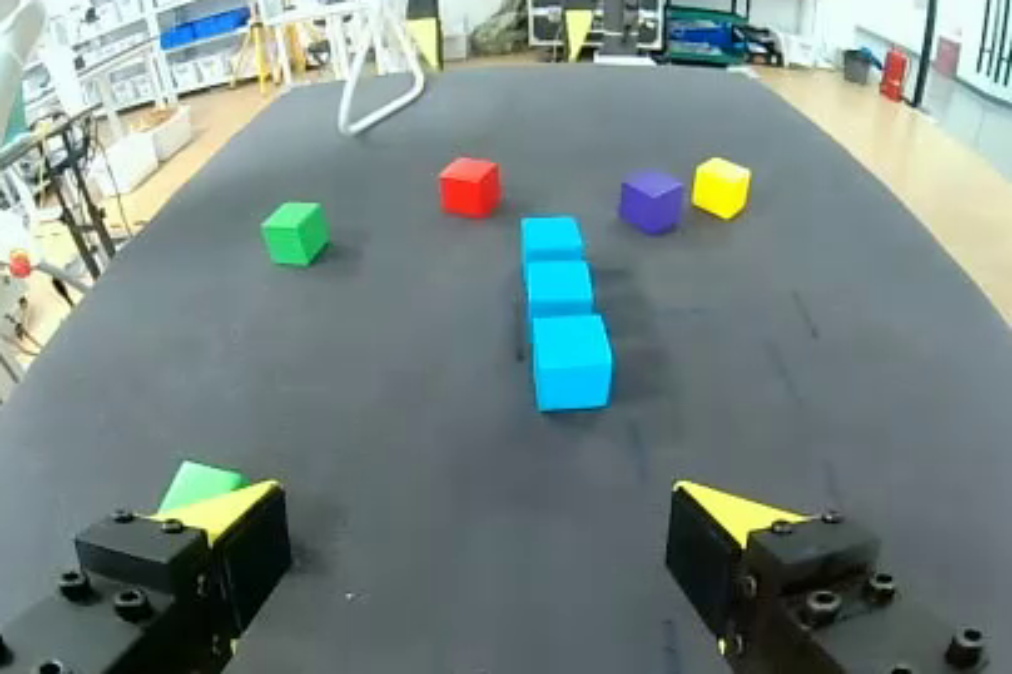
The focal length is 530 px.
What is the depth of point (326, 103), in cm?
60.9
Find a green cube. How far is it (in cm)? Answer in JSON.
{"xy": [294, 234], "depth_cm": 31.2}
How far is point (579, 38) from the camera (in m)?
0.320
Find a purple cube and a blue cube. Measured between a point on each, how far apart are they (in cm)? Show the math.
Purple cube: pixel (650, 196), depth ≈ 31.8 cm
Blue cube: pixel (572, 359), depth ≈ 21.1 cm
Offset in the image plane ≈ 11.1 cm
Depth offset = 31.8 - 21.1 = 10.7 cm
Total distance = sqrt(offset in the image plane^2 + depth offset^2) = sqrt(11.1^2 + 10.7^2) = 15.4 cm
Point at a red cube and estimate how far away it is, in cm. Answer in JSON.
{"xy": [472, 191], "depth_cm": 34.9}
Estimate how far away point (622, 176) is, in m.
0.400
